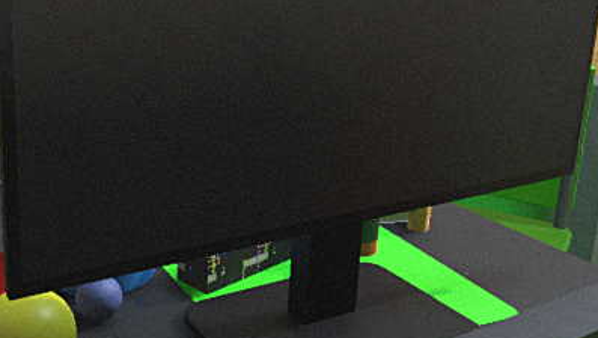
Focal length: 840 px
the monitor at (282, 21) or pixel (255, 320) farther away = pixel (255, 320)
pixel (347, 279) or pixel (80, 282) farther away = pixel (347, 279)
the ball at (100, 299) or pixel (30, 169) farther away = the ball at (100, 299)
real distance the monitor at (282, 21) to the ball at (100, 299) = 28.5 cm
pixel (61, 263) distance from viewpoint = 55.8 cm
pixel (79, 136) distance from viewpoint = 53.7 cm
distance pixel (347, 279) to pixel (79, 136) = 29.7 cm
